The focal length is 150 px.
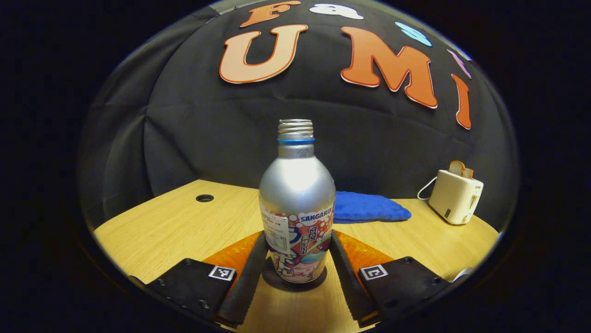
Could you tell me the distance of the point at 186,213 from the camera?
25.8 centimetres

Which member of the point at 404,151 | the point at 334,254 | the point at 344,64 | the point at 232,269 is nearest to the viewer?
the point at 232,269

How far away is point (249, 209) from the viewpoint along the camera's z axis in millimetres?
329

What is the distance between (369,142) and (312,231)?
0.361 m

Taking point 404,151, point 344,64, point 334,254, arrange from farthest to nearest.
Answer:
point 404,151, point 344,64, point 334,254

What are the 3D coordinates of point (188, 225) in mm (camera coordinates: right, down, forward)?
(-216, 129, 220)

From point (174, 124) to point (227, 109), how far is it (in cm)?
22.8

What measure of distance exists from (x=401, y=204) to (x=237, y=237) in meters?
0.483

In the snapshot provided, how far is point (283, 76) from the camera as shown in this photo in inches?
12.85

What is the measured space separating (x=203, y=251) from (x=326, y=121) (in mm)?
418

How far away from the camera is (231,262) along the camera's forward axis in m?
0.082

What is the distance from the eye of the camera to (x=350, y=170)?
40.5cm

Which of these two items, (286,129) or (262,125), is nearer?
(286,129)

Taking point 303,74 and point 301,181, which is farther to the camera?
point 303,74

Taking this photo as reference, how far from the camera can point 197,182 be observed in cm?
43.8

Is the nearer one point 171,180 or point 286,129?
point 286,129

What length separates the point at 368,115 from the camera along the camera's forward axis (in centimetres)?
34.2

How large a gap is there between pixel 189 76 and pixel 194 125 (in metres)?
0.224

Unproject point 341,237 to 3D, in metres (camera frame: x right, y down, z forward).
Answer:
(0.043, 0.073, 0.120)

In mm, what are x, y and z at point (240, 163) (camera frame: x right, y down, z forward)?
(-164, -17, 423)

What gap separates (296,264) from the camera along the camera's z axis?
0.109 meters

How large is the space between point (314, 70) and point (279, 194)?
0.392 metres

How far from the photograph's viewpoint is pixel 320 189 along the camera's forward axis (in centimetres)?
9.5
